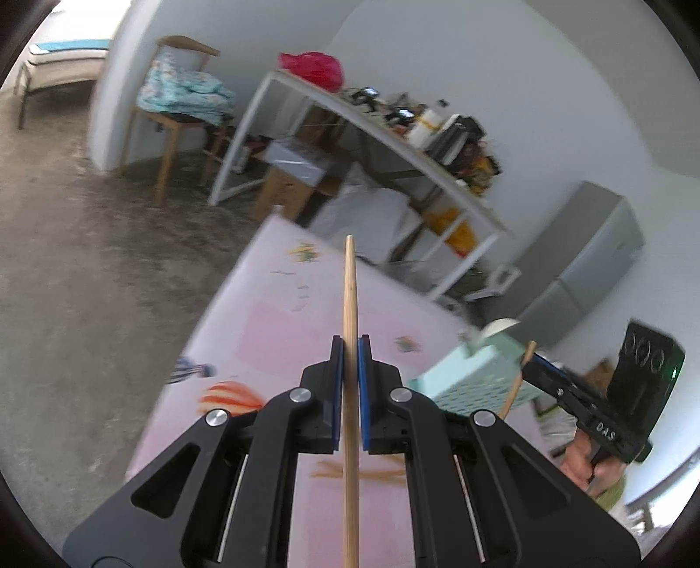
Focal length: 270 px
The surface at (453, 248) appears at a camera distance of 1.86 m.
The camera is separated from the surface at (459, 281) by 2.01 m.
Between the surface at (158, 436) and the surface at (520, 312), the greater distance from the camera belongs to the surface at (520, 312).
